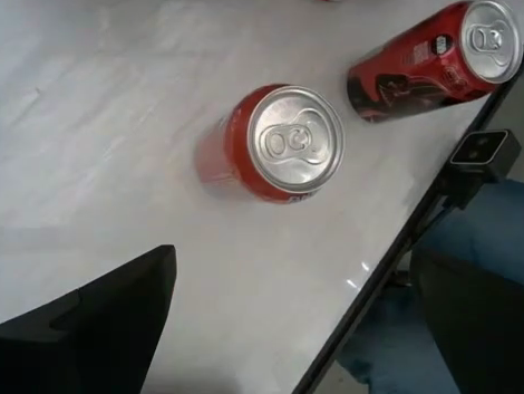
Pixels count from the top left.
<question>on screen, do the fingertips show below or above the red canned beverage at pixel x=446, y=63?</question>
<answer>below</answer>
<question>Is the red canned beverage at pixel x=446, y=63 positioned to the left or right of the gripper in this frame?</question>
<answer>right</answer>
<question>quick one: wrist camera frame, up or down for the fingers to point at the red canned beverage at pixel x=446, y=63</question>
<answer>up</answer>
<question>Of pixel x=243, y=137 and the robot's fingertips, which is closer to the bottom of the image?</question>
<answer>the robot's fingertips</answer>
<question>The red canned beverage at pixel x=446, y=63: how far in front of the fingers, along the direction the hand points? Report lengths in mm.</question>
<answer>144 millimetres</answer>
